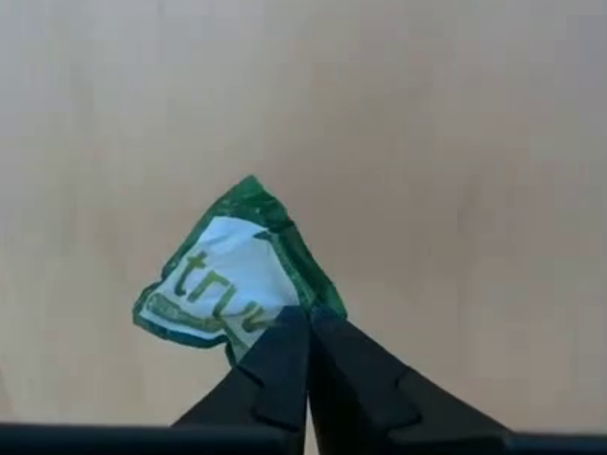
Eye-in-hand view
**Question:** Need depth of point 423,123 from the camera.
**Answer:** 12.4 cm

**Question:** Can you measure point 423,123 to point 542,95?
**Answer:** 2.7 cm

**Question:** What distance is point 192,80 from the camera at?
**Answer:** 12.1 cm

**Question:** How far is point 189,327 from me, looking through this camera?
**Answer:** 11.8 cm

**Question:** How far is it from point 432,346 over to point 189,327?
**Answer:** 6.7 cm

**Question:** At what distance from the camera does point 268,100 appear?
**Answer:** 12.2 cm

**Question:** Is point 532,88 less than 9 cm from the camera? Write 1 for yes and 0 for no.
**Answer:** 0

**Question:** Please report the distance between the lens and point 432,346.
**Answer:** 13.9 cm

